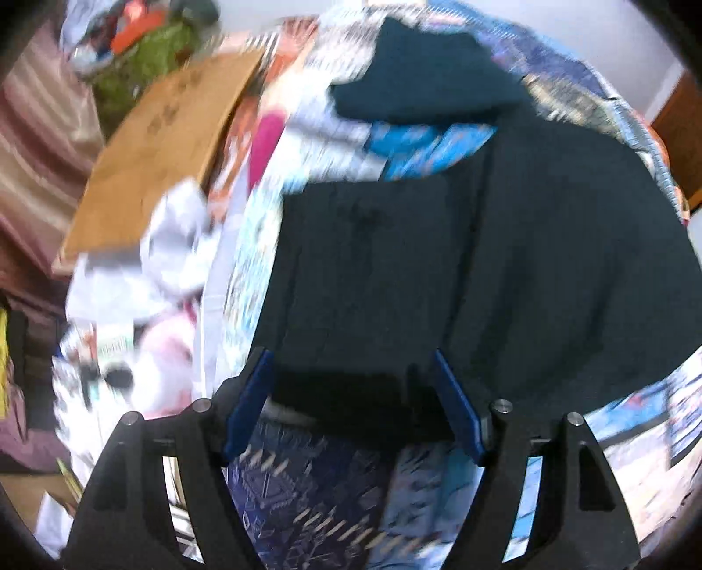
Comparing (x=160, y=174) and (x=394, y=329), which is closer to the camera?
(x=394, y=329)

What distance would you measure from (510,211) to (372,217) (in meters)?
0.099

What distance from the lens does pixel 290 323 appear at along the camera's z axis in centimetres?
16.5

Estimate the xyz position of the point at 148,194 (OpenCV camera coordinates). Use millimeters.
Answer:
(-286, -124, 286)

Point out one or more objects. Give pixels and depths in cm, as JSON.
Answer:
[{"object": "patterned bedspread", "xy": [307, 496], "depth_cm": 13.8}, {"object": "dark pants", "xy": [505, 272], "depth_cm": 14.6}]

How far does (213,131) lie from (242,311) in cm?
30.4

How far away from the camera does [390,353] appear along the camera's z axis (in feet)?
0.477

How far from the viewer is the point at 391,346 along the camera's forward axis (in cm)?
14.8

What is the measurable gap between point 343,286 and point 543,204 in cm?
15.3

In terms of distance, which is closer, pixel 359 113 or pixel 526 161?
pixel 526 161

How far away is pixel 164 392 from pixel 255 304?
154 millimetres

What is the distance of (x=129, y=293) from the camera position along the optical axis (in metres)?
0.327

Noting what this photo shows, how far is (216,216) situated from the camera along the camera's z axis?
1.046 ft

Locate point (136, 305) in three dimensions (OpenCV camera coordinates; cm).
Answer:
(-33.6, 3.6, 32.1)

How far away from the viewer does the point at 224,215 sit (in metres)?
0.322

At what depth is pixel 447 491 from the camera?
4.17 inches

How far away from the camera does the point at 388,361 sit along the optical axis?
0.469 feet

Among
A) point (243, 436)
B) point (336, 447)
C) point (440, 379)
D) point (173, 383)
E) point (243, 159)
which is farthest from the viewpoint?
point (243, 159)
